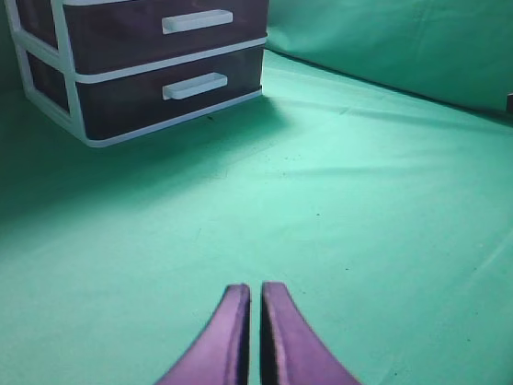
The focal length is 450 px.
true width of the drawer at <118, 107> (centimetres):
7.5
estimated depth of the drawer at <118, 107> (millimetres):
622
